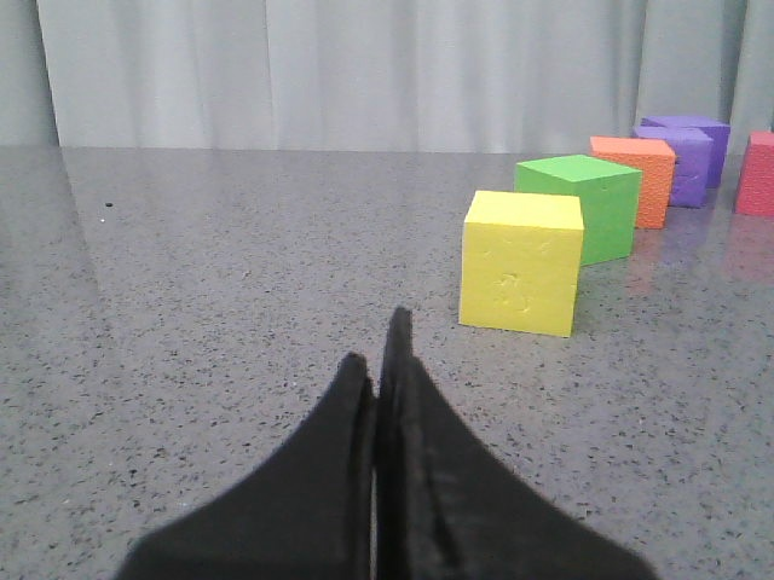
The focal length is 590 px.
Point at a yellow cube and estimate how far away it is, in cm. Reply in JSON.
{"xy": [523, 238], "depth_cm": 30.4}
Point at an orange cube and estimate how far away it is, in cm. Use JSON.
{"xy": [651, 156], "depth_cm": 45.5}
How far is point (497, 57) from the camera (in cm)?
70.6
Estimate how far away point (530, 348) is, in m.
0.31
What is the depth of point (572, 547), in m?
0.06
